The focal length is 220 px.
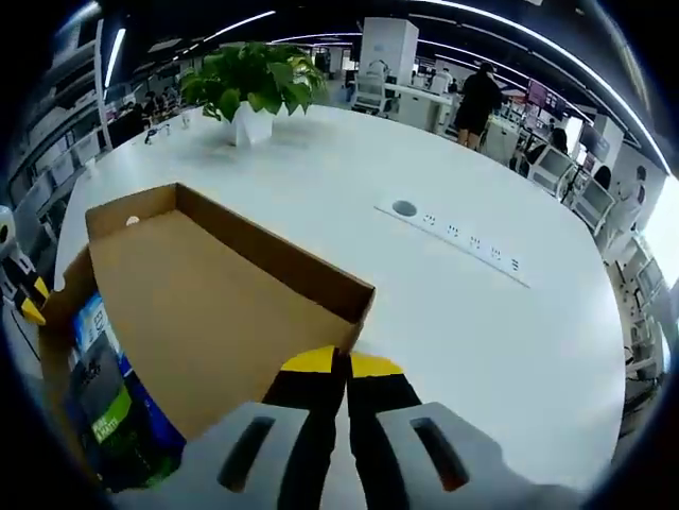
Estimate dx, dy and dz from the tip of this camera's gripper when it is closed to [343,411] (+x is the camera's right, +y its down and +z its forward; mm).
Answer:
(-9, 78, 24)

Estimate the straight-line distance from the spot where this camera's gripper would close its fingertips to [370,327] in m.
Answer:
0.087

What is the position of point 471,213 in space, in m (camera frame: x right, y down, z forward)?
(0.248, -0.072, 0.367)

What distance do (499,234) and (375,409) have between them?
0.397m

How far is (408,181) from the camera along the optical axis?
1.376 ft

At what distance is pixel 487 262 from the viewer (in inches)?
11.09

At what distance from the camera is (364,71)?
394.3 centimetres

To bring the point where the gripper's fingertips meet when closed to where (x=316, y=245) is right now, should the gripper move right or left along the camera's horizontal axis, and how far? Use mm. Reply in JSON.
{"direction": "left", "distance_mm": 41}

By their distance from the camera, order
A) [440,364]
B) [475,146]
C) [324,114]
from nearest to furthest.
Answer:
[440,364] → [324,114] → [475,146]

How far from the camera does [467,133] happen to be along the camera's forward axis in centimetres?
195.4

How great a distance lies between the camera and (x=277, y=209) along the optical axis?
32.7cm

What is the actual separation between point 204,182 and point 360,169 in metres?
0.324

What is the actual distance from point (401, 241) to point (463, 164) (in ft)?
1.435

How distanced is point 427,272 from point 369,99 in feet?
10.379

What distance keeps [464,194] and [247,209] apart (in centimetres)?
41.8

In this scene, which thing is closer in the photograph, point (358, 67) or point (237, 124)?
point (237, 124)

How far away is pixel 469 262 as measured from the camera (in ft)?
0.914

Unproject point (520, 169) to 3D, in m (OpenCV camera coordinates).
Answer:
(1.954, -0.887, 1.720)

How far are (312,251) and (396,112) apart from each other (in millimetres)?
3213

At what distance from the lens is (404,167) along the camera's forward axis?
1.526ft

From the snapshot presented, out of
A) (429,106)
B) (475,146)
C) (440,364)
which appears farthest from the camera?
(429,106)

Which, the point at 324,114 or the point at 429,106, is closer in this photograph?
the point at 324,114

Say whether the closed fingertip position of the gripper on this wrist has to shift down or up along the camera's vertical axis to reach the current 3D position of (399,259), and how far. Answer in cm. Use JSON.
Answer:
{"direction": "up", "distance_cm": 4.5}

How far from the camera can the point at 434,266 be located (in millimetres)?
271

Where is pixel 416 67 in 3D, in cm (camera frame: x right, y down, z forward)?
(181.8, -439.4, 377.0)

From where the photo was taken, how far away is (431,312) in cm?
22.4

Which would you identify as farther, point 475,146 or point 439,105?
point 439,105
